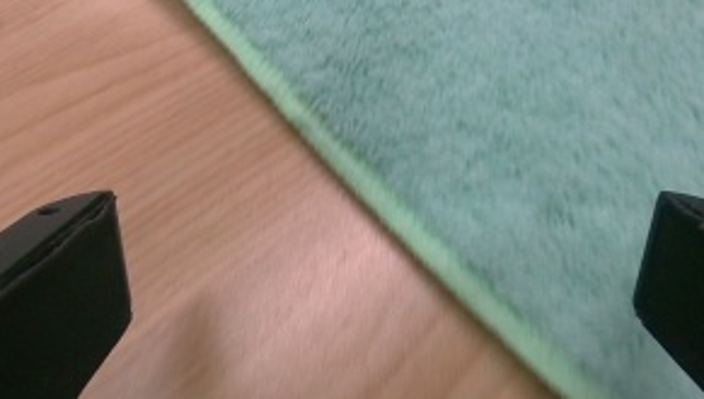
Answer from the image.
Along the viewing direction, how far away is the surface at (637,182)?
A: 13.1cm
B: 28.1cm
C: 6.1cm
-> A
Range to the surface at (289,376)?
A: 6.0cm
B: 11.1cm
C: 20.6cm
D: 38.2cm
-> B
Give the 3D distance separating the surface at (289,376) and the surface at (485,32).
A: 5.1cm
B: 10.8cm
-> B
